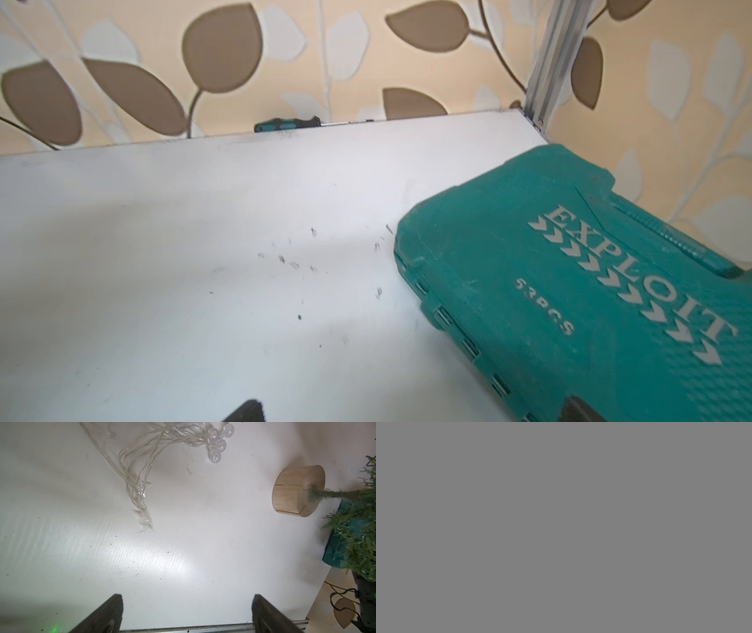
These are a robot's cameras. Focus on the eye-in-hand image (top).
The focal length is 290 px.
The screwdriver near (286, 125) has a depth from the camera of forty centimetres.
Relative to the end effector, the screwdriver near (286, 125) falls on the left.
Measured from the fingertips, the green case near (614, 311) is fourteen centimetres away.
